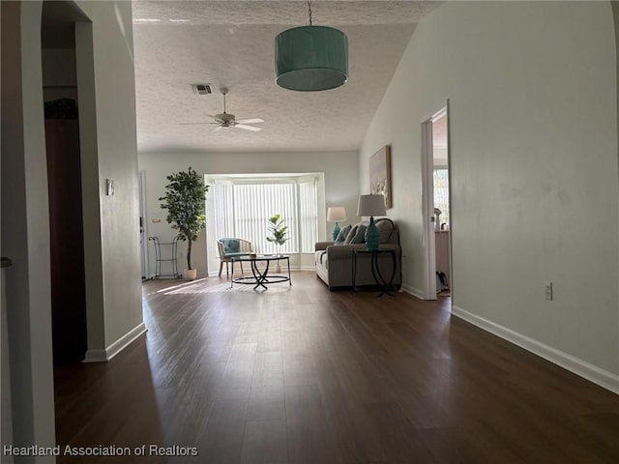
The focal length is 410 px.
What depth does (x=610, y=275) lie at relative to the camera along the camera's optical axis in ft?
7.04

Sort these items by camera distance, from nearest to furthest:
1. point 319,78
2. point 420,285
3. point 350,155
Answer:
point 319,78, point 420,285, point 350,155

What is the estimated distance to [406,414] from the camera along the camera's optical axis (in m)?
1.89

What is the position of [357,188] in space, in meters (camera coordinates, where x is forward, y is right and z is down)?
(9.10, 1.06, -0.95)

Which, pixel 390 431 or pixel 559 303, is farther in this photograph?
pixel 559 303

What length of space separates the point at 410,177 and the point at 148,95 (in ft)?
13.7

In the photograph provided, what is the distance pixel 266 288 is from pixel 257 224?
364 cm

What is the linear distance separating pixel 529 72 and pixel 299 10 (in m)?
2.67

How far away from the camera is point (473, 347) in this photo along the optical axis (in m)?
2.93

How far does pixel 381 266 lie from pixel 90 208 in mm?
4008

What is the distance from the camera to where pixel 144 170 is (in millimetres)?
8680

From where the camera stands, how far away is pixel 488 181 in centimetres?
338

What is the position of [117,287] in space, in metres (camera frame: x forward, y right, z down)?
(3.20, -1.49, 0.43)

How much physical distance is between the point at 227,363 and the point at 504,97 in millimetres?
2790

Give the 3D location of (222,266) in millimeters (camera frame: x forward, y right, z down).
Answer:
(8898, -1875, 744)

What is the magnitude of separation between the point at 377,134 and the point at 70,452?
650 centimetres

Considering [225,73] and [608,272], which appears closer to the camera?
[608,272]

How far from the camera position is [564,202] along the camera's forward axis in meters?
2.47

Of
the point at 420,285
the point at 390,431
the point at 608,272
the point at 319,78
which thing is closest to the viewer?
the point at 390,431

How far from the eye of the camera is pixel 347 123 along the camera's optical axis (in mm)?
7641

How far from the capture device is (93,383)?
243 cm

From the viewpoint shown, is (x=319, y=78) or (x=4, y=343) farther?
(x=319, y=78)

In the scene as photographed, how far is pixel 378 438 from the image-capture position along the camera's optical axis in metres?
1.68
